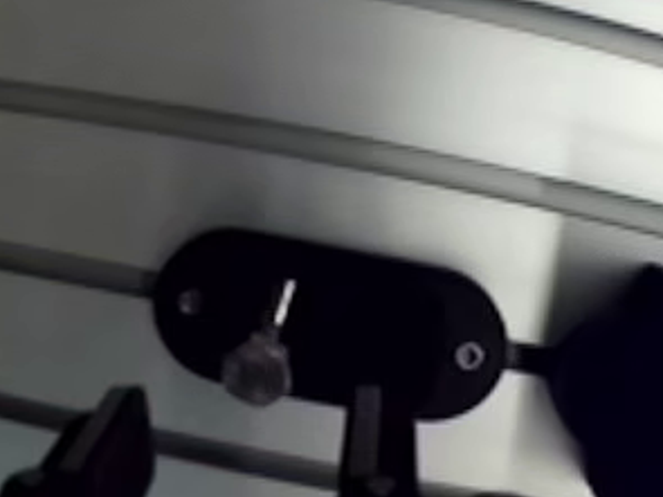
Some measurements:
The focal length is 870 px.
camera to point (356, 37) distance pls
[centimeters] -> 24.3
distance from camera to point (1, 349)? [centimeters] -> 26.5
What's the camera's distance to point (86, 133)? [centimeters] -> 25.3
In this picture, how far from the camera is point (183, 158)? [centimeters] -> 25.2
